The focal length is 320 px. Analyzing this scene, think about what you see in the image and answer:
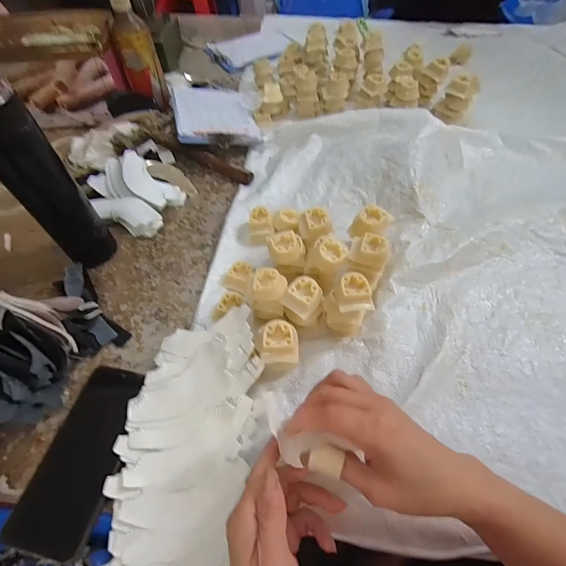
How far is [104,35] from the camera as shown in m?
0.581

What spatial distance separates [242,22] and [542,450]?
1176 millimetres

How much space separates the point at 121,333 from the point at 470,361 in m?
0.416

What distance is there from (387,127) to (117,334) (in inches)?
20.19

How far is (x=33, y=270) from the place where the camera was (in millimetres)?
466

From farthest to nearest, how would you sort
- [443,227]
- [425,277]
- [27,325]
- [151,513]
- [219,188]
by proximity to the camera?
[219,188] → [443,227] → [425,277] → [27,325] → [151,513]

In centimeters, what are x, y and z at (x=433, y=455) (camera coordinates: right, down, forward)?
(10.4, 11.9, 22.3)

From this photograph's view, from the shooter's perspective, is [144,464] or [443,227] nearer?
[144,464]

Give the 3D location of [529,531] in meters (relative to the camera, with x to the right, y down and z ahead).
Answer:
(0.159, 0.160, 0.208)

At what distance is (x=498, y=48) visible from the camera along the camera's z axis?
2.558 feet

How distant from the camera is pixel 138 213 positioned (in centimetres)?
48.4

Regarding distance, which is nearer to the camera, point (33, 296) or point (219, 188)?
point (33, 296)

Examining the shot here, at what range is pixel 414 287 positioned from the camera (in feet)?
1.384

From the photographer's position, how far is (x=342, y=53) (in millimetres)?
633

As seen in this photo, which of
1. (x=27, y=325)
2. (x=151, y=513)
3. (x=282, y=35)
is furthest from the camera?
(x=282, y=35)

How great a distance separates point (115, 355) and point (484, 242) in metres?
0.508

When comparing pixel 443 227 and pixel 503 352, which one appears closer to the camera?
pixel 503 352

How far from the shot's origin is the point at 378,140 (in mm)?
533

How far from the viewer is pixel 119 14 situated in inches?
22.16

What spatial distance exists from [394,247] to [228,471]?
34.8 centimetres

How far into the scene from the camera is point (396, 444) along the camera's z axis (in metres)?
0.214

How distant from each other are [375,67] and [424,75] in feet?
0.333

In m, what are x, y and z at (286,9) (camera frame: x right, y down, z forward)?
(0.022, -1.659, 1.962)
